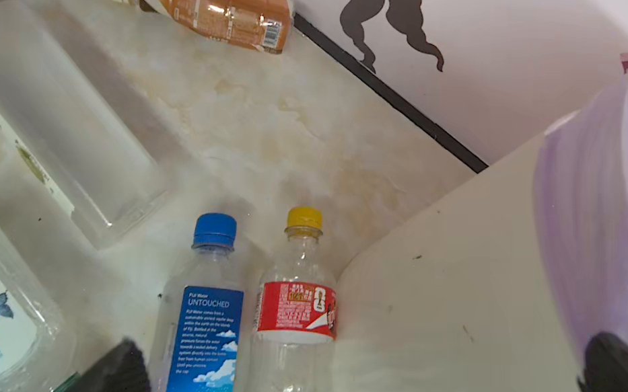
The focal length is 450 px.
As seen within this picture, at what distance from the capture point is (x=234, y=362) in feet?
1.084

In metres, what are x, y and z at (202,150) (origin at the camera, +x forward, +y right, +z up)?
(0.417, -0.097, 0.041)

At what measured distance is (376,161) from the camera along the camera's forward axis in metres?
0.495

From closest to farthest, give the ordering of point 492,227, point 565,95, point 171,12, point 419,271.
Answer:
point 492,227 → point 419,271 → point 171,12 → point 565,95

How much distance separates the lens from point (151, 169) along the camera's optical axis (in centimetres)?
34.2

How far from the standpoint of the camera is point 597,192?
0.169 meters

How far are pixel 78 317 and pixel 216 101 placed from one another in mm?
192

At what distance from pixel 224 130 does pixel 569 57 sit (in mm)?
369

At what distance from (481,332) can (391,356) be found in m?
0.087

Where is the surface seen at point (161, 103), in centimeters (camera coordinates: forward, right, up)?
(41.3, -13.3, 8.0)

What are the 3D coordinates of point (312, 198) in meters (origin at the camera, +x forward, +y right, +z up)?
(0.449, 0.001, 0.001)

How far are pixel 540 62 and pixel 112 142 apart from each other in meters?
0.428

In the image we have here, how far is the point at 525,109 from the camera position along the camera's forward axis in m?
0.525

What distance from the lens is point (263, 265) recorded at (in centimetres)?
41.1

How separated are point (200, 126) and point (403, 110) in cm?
26.1

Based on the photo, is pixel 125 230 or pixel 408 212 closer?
pixel 125 230

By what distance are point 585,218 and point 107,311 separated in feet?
1.038

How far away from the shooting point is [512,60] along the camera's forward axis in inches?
18.88

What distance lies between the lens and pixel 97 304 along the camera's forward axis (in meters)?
0.355

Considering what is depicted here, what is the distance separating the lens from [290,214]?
15.80 inches

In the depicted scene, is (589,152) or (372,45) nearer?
(589,152)

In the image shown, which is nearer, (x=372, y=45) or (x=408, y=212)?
(x=408, y=212)

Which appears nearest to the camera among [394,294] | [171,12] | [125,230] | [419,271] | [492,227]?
[492,227]
